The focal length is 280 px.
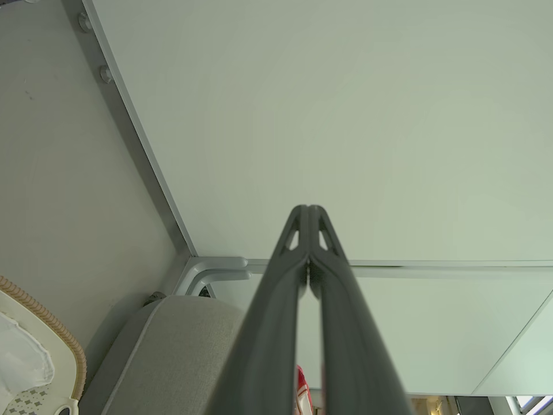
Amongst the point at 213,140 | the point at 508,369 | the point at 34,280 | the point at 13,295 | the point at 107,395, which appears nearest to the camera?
the point at 13,295

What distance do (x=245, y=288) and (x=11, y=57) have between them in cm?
79.4

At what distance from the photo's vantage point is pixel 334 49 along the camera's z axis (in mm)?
544

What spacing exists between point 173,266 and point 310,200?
45.8cm

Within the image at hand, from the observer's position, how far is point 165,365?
21.77 inches

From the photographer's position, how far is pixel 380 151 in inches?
25.27

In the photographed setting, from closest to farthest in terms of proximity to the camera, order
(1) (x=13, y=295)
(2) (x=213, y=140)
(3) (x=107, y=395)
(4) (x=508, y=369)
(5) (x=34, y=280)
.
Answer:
(1) (x=13, y=295), (5) (x=34, y=280), (3) (x=107, y=395), (2) (x=213, y=140), (4) (x=508, y=369)

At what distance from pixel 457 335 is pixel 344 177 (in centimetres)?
77.5

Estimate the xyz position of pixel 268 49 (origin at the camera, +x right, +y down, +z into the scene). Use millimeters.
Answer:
(-14, -312, 568)

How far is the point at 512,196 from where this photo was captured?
62.2cm

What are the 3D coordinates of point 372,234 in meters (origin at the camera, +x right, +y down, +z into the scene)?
(0.278, 0.078, 0.791)

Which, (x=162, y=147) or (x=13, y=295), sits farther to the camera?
(x=162, y=147)

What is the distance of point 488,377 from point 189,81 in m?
1.532

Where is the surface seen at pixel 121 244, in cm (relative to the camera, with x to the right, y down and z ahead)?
(-33.8, 8.0, 63.7)

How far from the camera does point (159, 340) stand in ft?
1.965

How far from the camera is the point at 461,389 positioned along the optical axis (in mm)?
1155

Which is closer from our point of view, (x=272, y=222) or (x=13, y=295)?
(x=13, y=295)

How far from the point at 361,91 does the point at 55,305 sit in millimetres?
685

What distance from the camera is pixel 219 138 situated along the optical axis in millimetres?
705

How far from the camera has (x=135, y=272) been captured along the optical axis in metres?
0.685

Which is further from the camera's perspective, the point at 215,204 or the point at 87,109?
the point at 215,204

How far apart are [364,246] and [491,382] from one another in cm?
94.6

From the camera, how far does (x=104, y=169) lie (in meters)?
0.592
